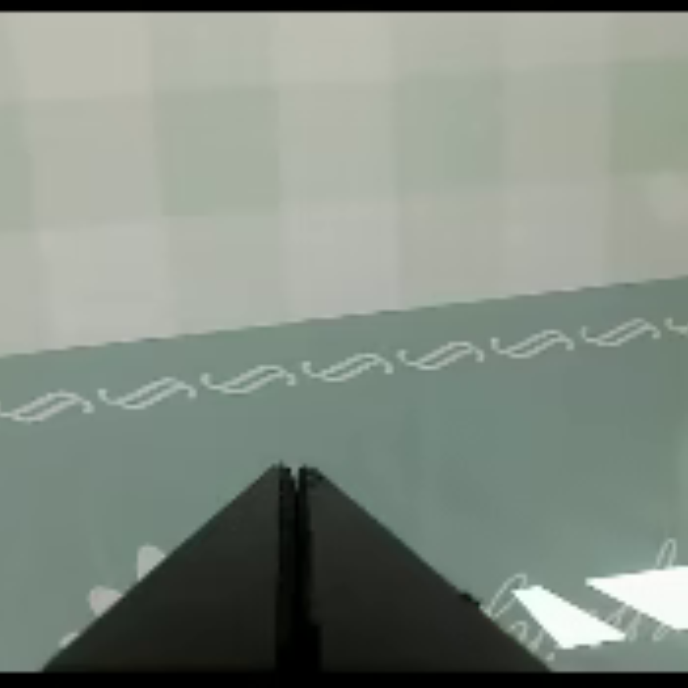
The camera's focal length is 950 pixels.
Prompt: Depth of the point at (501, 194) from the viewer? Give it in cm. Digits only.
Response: 33.0

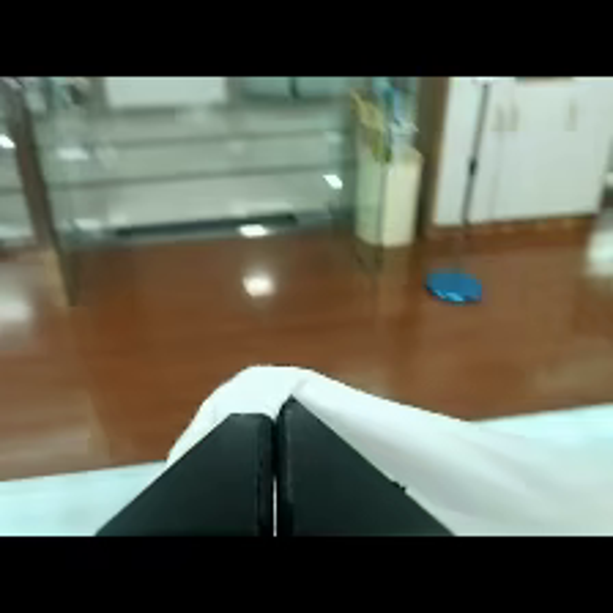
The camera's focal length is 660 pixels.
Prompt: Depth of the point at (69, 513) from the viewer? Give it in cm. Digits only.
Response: 88.7

